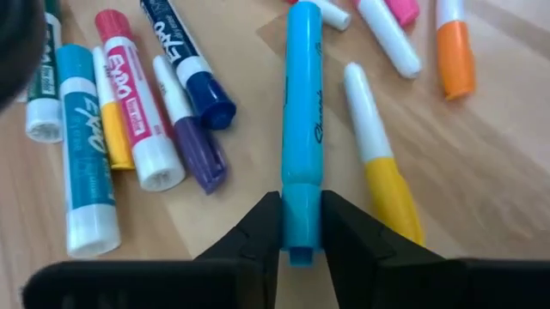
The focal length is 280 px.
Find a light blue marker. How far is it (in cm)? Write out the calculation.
Position in the image: (302, 129)
Edges: (283, 133), (322, 133)
Size in the image = 322 − 283 = 39 px
True size ≈ 1.6 cm
Distance = focal length × true size / size in the image = 280 × 1.6 / 39 = 11.5 cm
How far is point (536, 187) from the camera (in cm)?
10.3
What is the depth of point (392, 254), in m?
0.06
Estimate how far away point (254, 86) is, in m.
0.14
